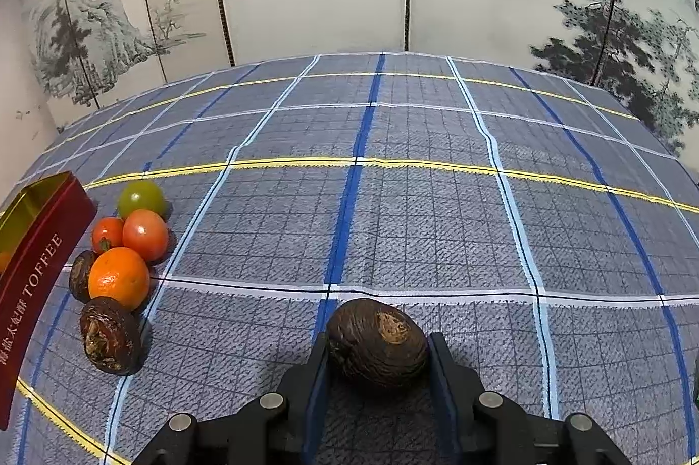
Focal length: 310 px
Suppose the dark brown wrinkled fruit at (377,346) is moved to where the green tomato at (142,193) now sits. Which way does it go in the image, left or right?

left

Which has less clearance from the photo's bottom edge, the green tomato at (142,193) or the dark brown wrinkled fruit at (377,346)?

the dark brown wrinkled fruit

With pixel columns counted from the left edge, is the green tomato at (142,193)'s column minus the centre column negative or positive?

negative

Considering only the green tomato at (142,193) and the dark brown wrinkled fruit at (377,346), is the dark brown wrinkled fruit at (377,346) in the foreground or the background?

the foreground

